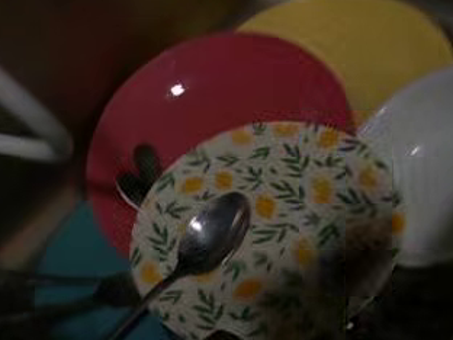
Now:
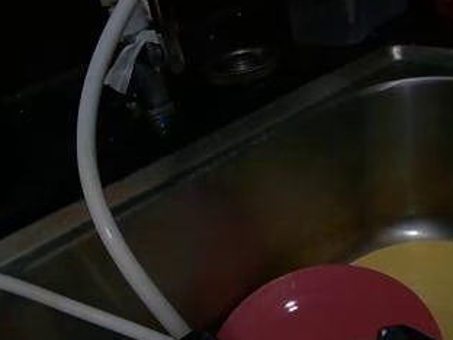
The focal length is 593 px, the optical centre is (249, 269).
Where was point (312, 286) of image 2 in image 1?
[198, 64]
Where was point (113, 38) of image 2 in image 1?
out of view
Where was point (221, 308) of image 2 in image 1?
[91, 106]
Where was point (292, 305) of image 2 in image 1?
[178, 89]
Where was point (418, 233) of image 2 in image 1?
out of view
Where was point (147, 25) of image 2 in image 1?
out of view
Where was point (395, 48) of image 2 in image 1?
out of view
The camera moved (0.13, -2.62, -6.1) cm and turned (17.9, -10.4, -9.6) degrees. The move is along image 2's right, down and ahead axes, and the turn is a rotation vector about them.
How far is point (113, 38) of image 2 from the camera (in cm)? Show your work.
Match in image 1: out of view, so can't triangulate
Depth by eye ≈ 36.0 cm
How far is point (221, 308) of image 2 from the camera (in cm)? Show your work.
Match in image 1: (91, 106)
Lens distortion: small
With the camera's turn undone = (91, 106) rotated by (-17.9, 10.4, 9.6) degrees = (219, 283)
Shift in y = 283 − 308 = -25 px
Pixels from centre = 283 − 269 = 14 px
Depth = (focal length × move down − pixels from centre × move ahead) ÷ shift = (593 × (-2.62) − 14 × (-6.1)) ÷ (-25) = (-1553.66 − (-85.4)) ÷ (-25) = -1468.26 ÷ (-25) = 58.7 cm
